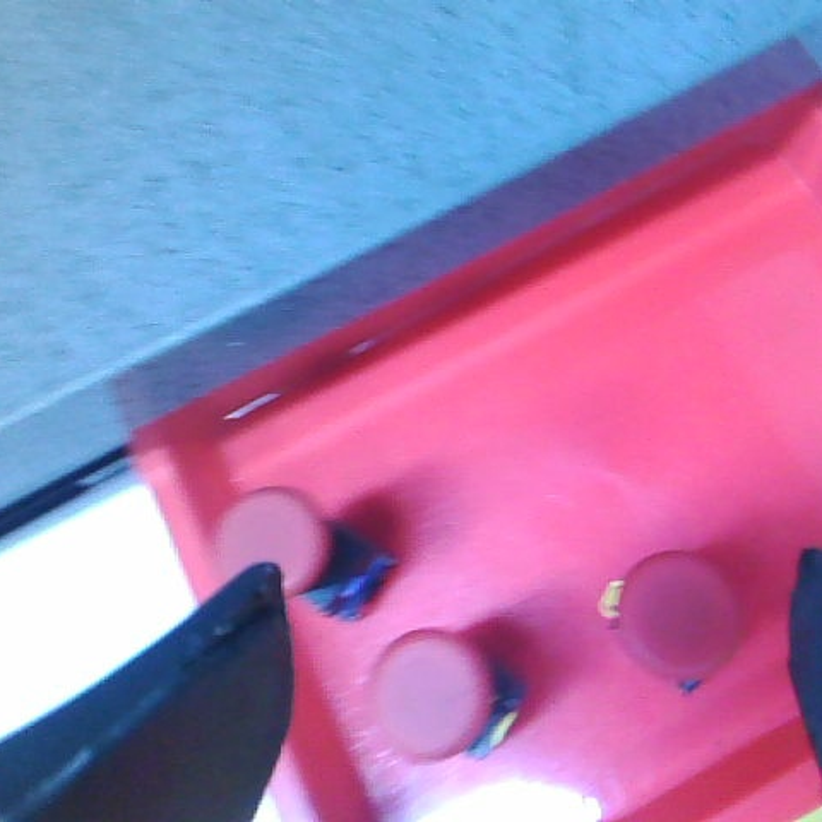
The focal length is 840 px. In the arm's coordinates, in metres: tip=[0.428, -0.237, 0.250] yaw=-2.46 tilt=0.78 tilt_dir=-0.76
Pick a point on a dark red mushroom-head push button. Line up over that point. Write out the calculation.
Dark red mushroom-head push button: pixel (672, 607)
Going straight down, the gripper lands at: (632, 709)
Offset right in the picture ≈ 0.017 m
Offset up in the picture ≈ 0.025 m
Picture right, in the arm's axes = (cos(yaw), sin(yaw)) = (cos(-2.46), sin(-2.46)) = (-0.777, -0.630)
Picture up, in the arm's axes = (-sin(yaw), cos(yaw)) = (0.630, -0.777)
Move = offset right * picture right + offset up * picture up = 0.017 * (-0.777, -0.630) + 0.025 * (0.630, -0.777) = (0.003, -0.030) m
Target = tip + move = (0.428, -0.237) + (0.003, -0.030) = (0.431, -0.267) m
Length of the move = sqrt(0.003^2 + (-0.030)^2) = 0.030 m
Lined up to begin with (within 0.02 m)? 0.030 >= 0.02, so no
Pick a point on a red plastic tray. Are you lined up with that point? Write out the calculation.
Red plastic tray: pixel (752, 360)
Going straight down, the gripper lands at: (632, 709)
Offset right in the picture ≈ 0.060 m
Offset up in the picture ≈ 0.136 m
Picture right, in the arm's axes = (cos(yaw), sin(yaw)) = (cos(-2.46), sin(-2.46)) = (-0.777, -0.630)
Picture up, in the arm's axes = (-sin(yaw), cos(yaw)) = (0.630, -0.777)
Move = offset right * picture right + offset up * picture up = 0.060 * (-0.777, -0.630) + 0.136 * (0.630, -0.777) = (0.039, -0.143) m
Target = tip + move = (0.428, -0.237) + (0.039, -0.143) = (0.467, -0.380) m
Length of the move = sqrt(0.039^2 + (-0.143)^2) = 0.148 m
Lined up (within 0.02 m)? 0.148 >= 0.02, so no
